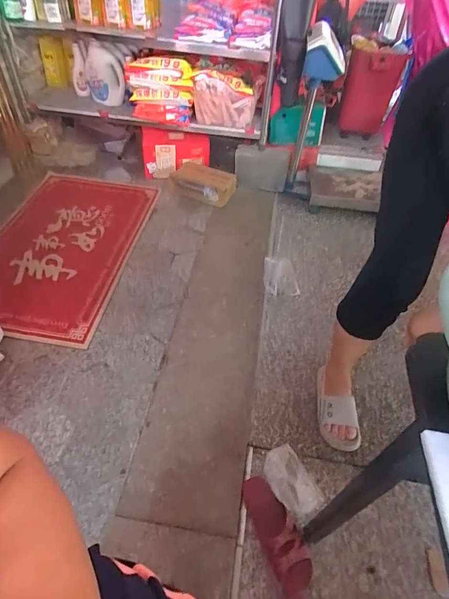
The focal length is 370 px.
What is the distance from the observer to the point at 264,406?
3.547ft

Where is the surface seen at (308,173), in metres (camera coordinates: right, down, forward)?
(0.427, -0.637, 1.864)

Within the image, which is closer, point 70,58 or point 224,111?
point 224,111

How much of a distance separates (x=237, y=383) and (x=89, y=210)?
3.609ft

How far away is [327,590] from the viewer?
0.810 meters

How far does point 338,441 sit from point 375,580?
30.8 cm

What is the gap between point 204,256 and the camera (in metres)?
1.489

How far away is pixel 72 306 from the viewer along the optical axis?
1.316 metres

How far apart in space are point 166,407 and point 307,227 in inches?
45.13

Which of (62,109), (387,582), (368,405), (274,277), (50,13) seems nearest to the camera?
(387,582)

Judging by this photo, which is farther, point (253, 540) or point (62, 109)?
point (62, 109)

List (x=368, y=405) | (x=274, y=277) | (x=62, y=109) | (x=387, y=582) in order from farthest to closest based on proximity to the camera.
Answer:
(x=62, y=109)
(x=274, y=277)
(x=368, y=405)
(x=387, y=582)

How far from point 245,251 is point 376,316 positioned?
0.719 meters

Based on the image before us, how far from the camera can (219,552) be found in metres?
0.828

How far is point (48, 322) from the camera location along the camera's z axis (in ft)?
4.043

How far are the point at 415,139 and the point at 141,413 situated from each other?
952 mm

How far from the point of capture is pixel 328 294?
4.612 feet

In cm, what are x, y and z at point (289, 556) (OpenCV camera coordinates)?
(14.5, 57.2, 82.0)

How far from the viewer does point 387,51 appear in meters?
1.615

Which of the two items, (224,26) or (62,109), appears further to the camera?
(62,109)

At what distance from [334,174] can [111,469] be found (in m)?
1.631

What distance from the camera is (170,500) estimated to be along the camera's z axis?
89.1 centimetres

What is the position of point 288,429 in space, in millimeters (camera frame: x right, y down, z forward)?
(182, 370, 1051)
